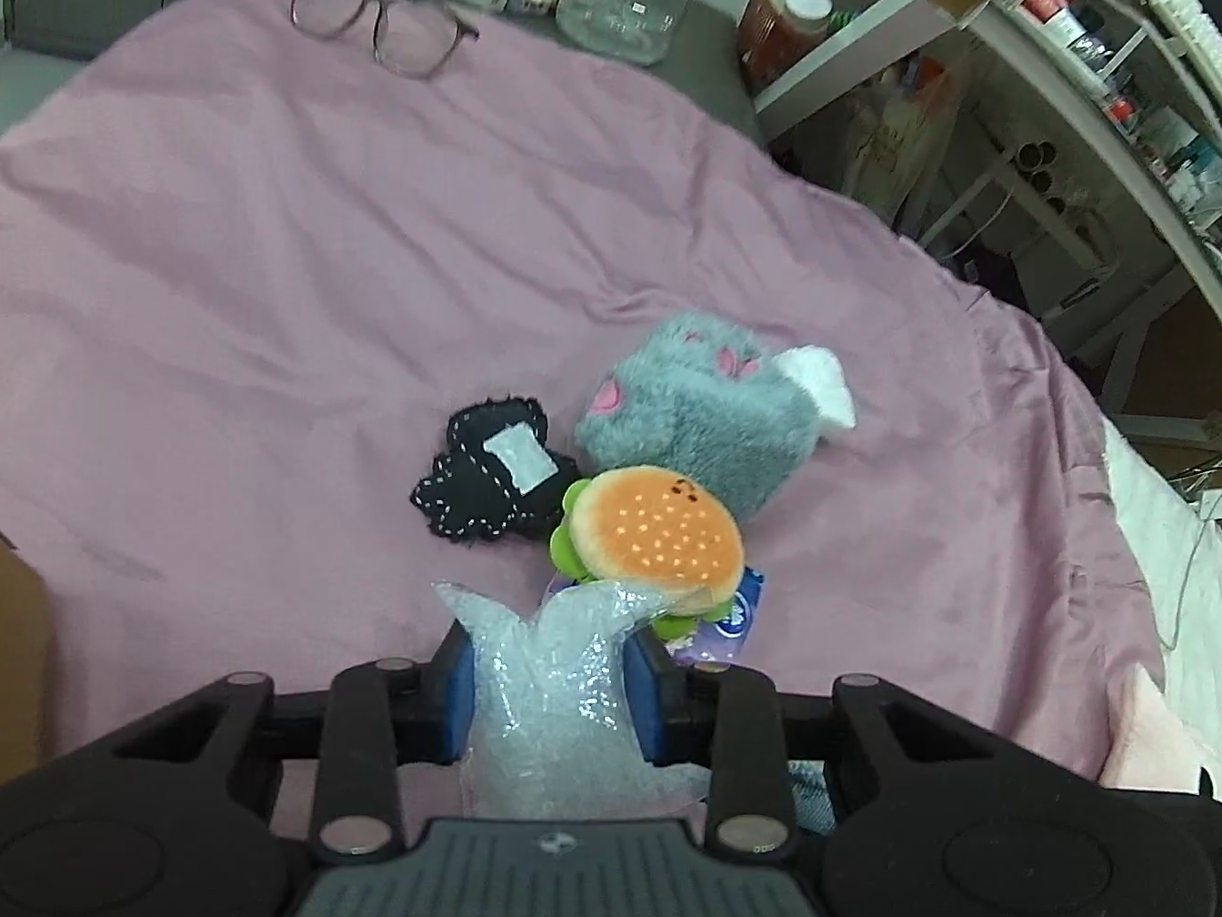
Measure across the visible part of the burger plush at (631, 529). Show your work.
Real size ≈ 6.4 cm
Edges: (569, 489), (733, 596)
Apparent size = √((733 − 569)² + (596 − 489)²) = 196 px
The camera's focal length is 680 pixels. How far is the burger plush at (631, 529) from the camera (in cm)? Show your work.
Distance = focal length × real size ÷ apparent size = 680 × 6.4 ÷ 196 = 22.2 cm
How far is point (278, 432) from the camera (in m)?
0.237
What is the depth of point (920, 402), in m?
0.385
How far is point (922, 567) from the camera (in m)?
0.315
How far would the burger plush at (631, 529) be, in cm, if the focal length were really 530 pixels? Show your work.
Distance = focal length × real size ÷ apparent size = 530 × 6.4 ÷ 196 = 17.3 cm
